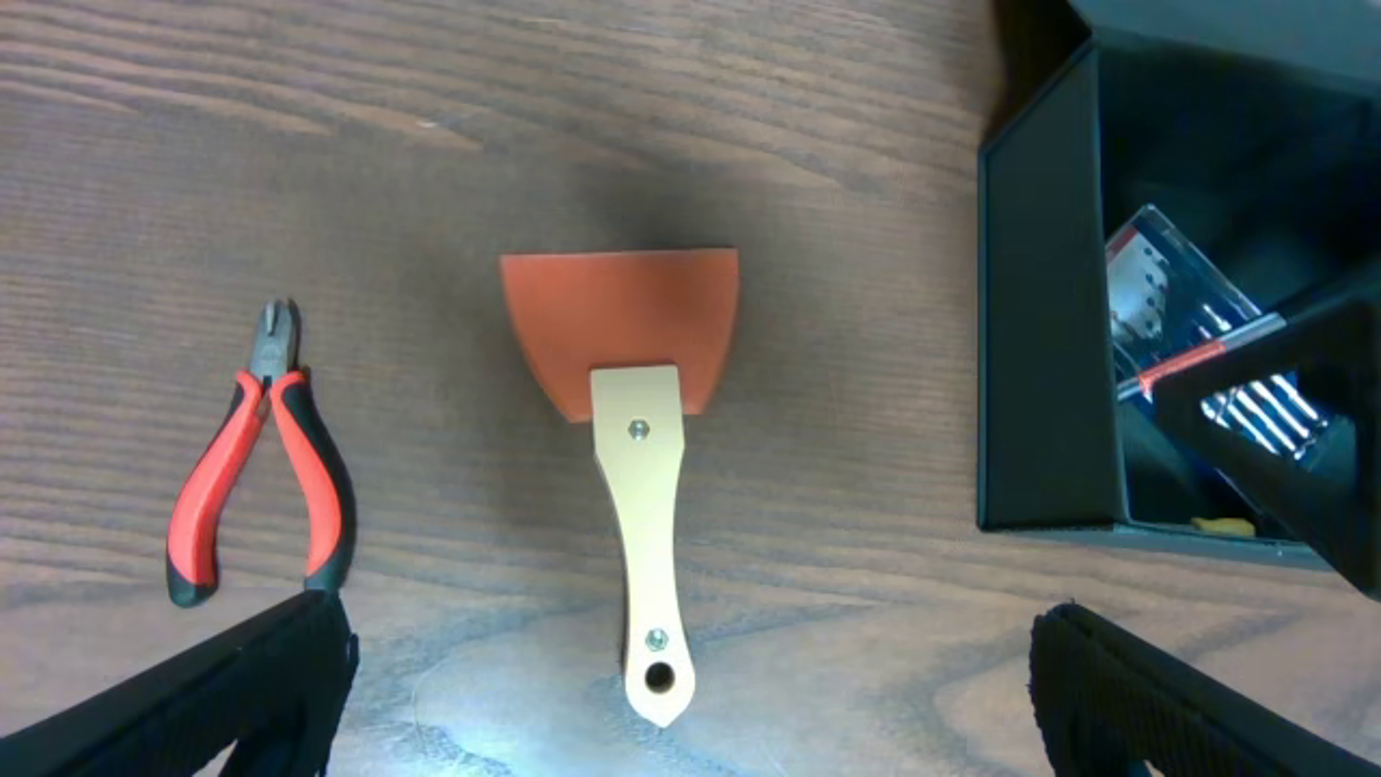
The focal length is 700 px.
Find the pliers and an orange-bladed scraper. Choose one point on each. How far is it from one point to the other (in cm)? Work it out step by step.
Pliers: pixel (275, 378), depth ≈ 25.3 cm
Orange-bladed scraper: pixel (620, 314), depth ≈ 27.9 cm
Difference across the image ≈ 12.6 cm
Depth difference = 27.9 - 25.3 = 2.6 cm
Straight-line distance = sqrt(difference across the image^2 + depth difference^2) = sqrt(12.6^2 + 2.6^2) = 12.9 cm
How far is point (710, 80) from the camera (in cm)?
32.1
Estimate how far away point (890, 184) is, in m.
0.322
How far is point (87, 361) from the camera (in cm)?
25.4
